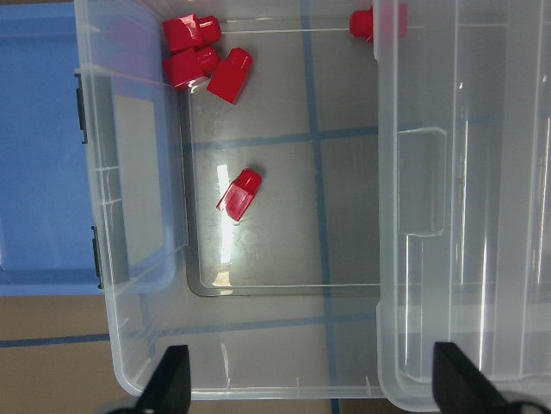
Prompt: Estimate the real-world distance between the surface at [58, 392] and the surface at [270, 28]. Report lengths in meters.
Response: Looks like 0.540 m.

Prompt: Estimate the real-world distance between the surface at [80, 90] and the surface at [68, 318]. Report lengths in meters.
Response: Looks like 0.335 m.

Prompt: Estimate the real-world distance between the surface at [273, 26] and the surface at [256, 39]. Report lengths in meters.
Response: Looks like 0.023 m.

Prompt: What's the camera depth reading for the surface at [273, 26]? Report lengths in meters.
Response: Roughly 0.440 m.

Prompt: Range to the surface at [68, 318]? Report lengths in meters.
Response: 0.515 m or so.

